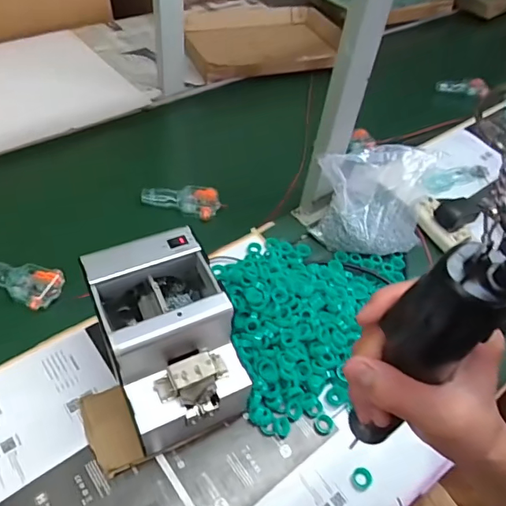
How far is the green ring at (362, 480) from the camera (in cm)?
51.7
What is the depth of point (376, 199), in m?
0.645
